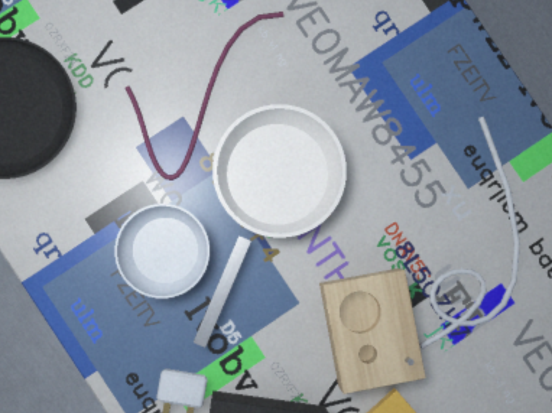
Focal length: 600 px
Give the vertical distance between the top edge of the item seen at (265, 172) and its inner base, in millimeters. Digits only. 30
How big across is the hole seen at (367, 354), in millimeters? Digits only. 17
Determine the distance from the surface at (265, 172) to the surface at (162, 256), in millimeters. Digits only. 126
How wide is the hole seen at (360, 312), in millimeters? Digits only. 38
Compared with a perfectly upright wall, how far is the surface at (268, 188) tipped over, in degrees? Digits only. 90
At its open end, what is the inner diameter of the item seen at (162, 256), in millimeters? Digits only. 81
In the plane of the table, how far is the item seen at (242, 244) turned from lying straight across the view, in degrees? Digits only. 67
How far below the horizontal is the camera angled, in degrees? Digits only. 85
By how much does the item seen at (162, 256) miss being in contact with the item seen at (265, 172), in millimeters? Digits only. 26
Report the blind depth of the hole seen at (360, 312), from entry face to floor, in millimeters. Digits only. 11
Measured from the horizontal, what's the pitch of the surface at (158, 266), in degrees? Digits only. 0
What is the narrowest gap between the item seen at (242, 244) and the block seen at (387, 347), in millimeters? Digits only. 76
